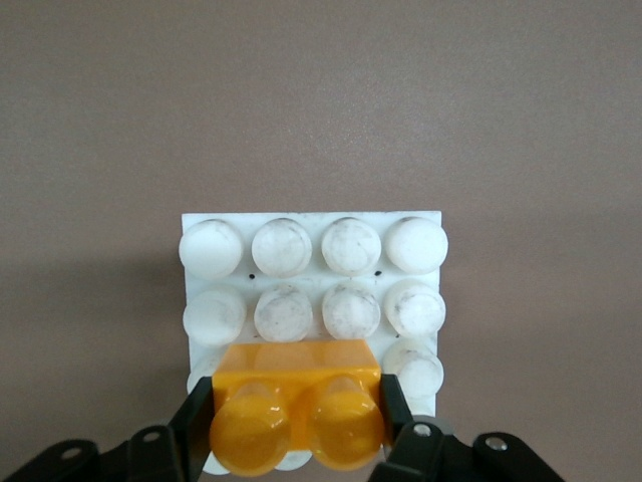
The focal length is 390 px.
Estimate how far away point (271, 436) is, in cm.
12.7
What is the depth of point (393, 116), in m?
0.19
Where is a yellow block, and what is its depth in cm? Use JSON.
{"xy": [304, 396], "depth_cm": 14.5}
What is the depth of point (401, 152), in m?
0.19
